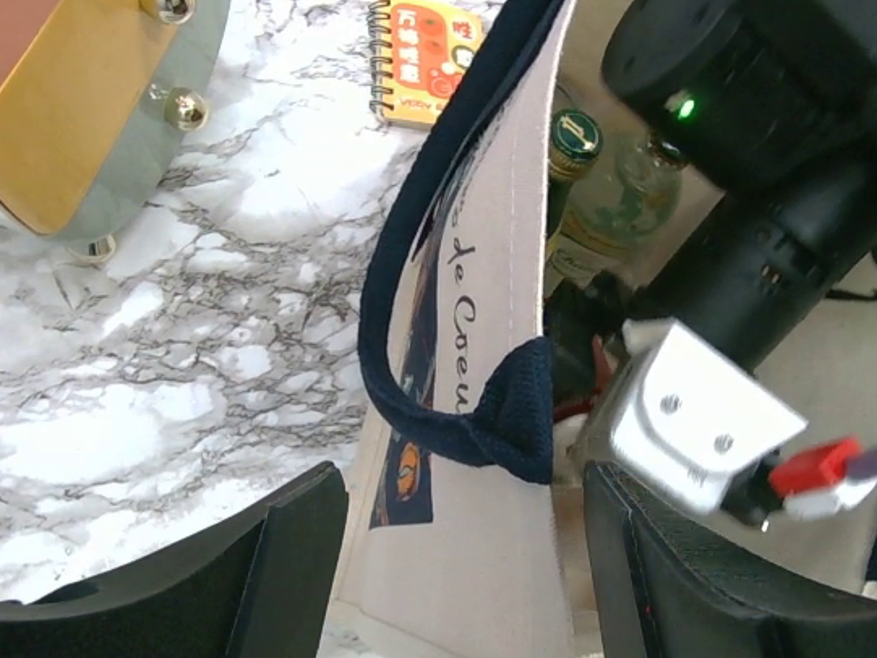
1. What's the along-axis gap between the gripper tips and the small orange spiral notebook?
16.4 inches
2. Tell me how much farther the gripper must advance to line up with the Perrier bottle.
6.8 inches
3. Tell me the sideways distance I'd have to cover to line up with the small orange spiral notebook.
left by 1.6 inches
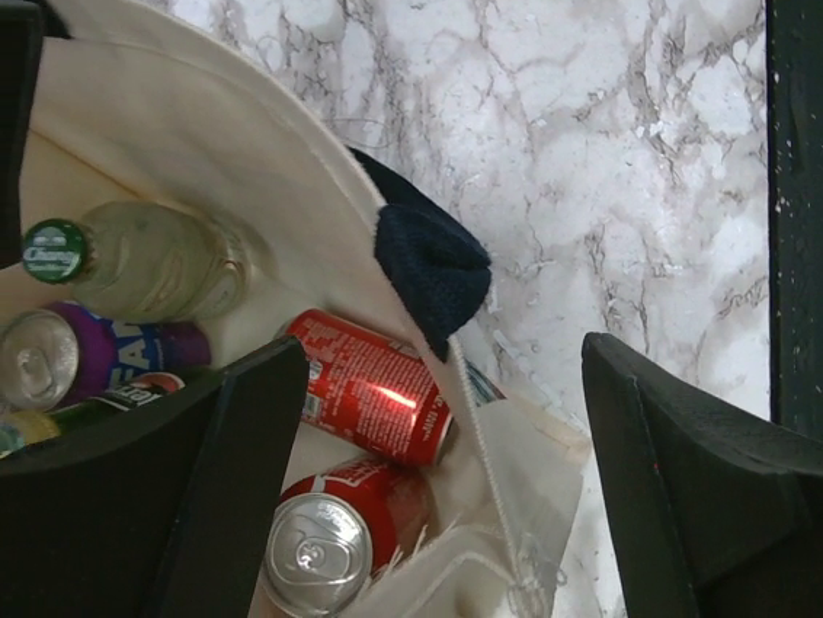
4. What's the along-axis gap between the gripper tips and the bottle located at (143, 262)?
4.3 inches
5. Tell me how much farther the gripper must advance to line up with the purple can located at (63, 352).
2.8 inches
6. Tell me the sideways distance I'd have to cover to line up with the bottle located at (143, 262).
left by 6.2 inches
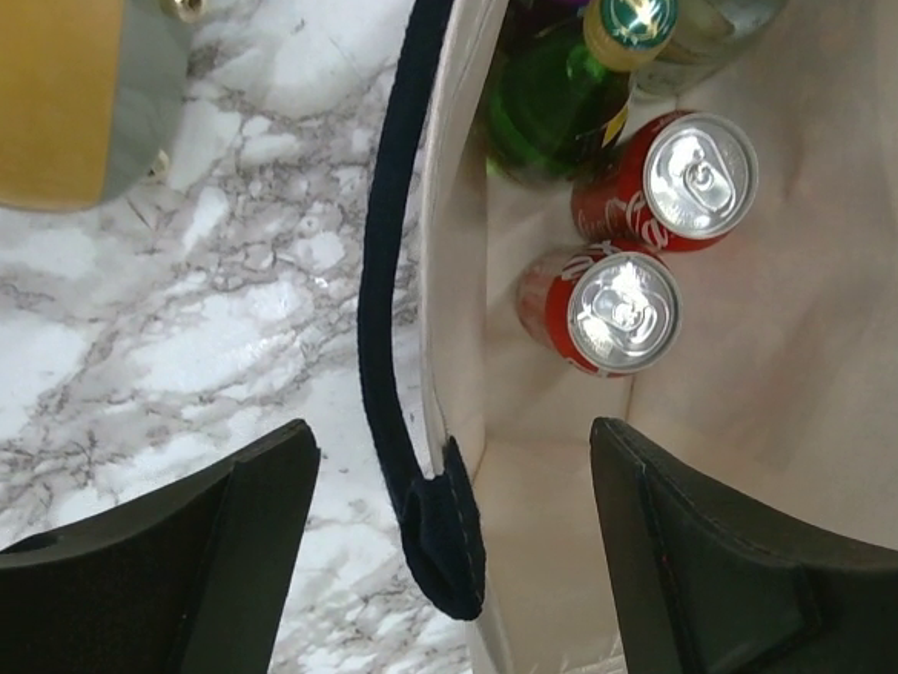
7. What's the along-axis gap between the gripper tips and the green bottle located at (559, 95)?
6.1 inches
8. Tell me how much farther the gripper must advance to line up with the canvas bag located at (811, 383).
3.4 inches
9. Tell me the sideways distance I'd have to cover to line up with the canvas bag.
right by 6.3 inches
